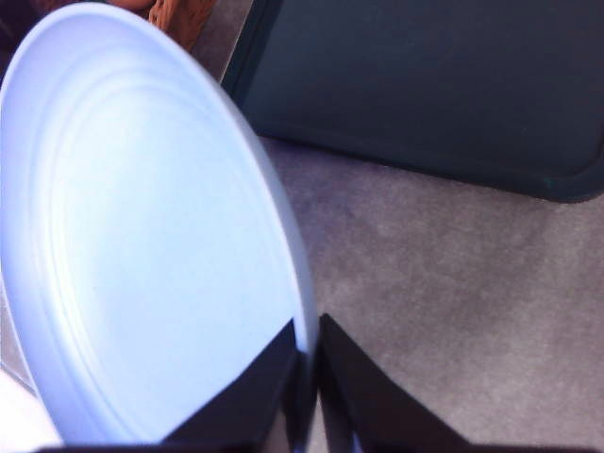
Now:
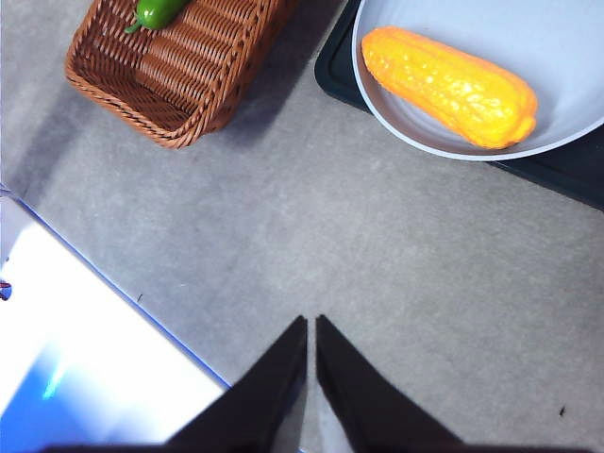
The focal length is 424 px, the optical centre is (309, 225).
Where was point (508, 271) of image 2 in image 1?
[455, 289]
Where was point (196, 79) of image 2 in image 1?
hidden
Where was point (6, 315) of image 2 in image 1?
out of view
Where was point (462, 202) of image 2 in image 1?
[392, 219]
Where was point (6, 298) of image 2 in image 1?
out of view
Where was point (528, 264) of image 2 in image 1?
[477, 277]
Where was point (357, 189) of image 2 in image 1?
hidden
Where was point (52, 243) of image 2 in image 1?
out of view
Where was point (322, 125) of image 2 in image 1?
hidden
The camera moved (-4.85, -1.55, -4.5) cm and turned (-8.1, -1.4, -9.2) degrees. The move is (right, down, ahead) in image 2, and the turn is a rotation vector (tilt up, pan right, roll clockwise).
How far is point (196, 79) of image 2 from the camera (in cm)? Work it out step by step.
Match in image 1: hidden, so can't triangulate
Estimated depth ≈ 41.8 cm
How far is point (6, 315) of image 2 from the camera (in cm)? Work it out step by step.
Match in image 1: out of view, so can't triangulate
Estimated depth ≈ 47.7 cm
